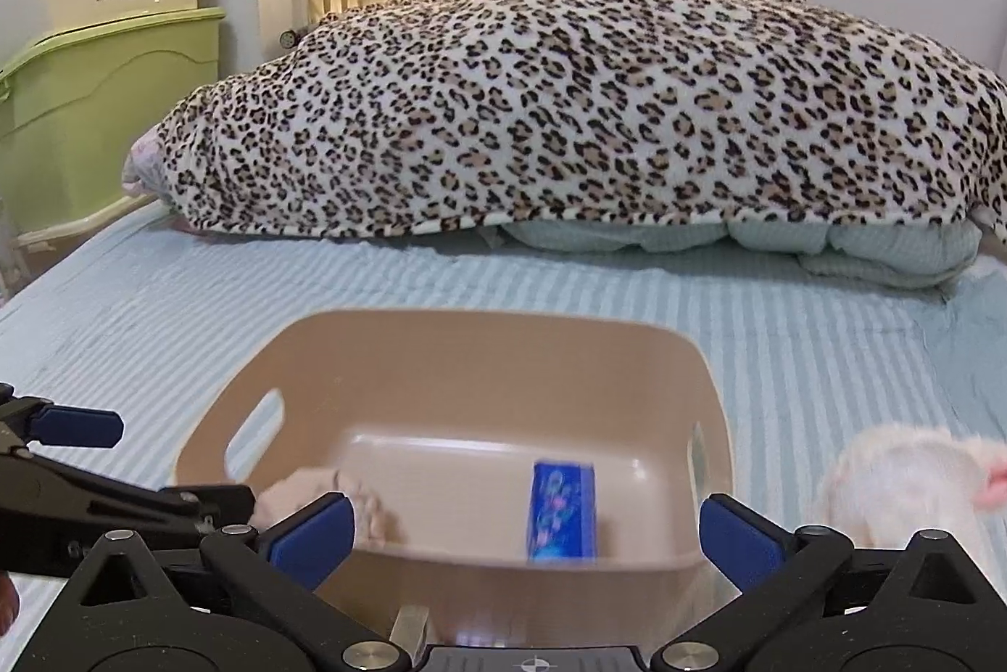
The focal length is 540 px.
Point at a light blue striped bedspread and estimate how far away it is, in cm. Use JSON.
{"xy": [148, 320], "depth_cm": 59.0}
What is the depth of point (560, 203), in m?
0.64
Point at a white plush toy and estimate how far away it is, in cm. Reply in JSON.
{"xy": [897, 480], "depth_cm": 22.1}
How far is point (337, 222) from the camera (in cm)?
72.7
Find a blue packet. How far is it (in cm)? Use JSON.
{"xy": [563, 520], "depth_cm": 28.5}
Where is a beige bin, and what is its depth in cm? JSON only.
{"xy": [442, 408], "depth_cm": 41.9}
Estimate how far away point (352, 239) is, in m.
0.75
